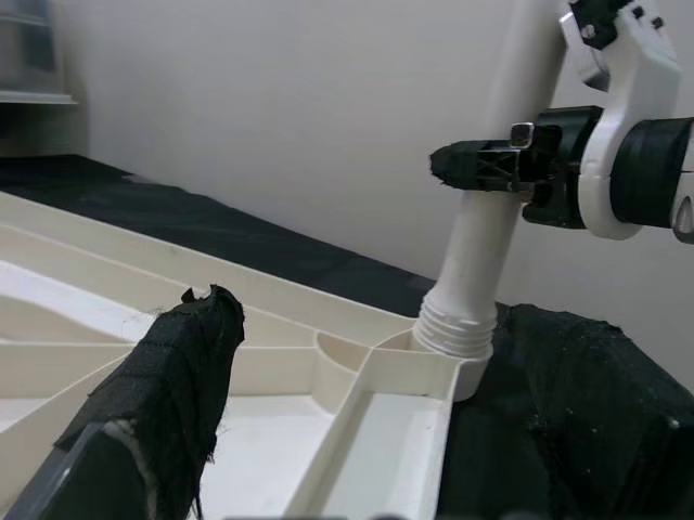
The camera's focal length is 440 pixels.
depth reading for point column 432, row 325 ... 0.304 m.
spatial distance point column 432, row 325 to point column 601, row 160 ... 0.152 m.
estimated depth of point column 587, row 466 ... 0.072 m.
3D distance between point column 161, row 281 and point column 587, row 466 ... 0.307 m.
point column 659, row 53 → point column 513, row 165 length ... 0.075 m.
